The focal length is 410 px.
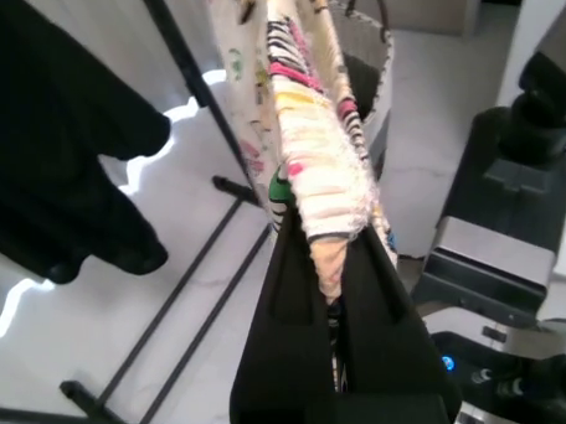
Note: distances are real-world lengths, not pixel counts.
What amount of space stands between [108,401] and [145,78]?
3.305ft

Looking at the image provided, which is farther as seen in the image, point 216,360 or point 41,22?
point 216,360

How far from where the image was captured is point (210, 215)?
1275 millimetres

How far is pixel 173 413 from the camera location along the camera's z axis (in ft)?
3.225

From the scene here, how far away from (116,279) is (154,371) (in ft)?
1.048

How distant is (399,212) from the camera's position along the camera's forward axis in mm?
1147

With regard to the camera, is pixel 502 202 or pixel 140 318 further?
pixel 140 318

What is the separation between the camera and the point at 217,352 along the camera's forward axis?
1.043 metres

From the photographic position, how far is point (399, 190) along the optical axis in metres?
1.182

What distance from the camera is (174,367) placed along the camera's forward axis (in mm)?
1044

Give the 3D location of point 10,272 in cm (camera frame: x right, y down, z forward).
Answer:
(-88.1, 19.5, 129.4)

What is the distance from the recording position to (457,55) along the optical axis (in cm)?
141.1

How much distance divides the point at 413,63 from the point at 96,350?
138.3cm

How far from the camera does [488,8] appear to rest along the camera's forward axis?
1501 millimetres

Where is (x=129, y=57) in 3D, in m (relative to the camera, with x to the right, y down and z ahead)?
(-0.496, -0.501, 1.295)

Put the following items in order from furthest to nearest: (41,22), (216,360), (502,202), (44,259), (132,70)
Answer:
(132,70), (216,360), (44,259), (502,202), (41,22)

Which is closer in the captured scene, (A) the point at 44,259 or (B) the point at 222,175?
(A) the point at 44,259

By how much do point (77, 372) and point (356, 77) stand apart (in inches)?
43.56

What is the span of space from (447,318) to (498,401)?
4.07 inches

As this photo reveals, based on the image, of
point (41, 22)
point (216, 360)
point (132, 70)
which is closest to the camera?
point (41, 22)

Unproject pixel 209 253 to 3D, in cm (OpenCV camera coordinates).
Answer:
(-22.0, 12.4, 120.2)

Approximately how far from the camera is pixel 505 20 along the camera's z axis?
1452 mm

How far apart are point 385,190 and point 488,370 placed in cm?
76.3
